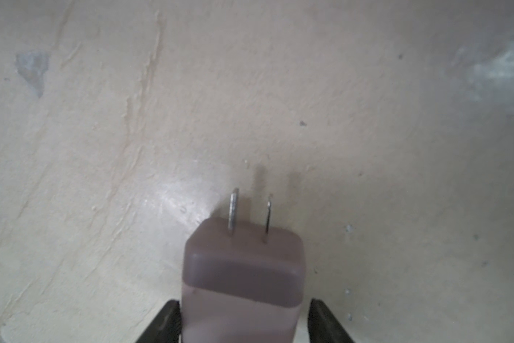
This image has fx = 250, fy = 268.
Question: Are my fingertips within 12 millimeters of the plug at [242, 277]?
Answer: No.

